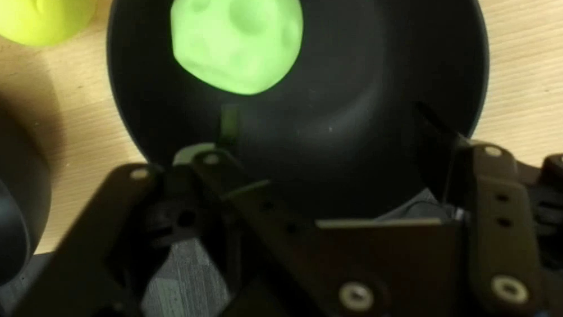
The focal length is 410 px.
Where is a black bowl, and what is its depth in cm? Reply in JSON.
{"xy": [394, 48], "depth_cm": 22.5}
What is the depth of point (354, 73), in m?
0.241
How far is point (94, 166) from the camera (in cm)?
31.5
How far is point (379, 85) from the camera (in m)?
0.239
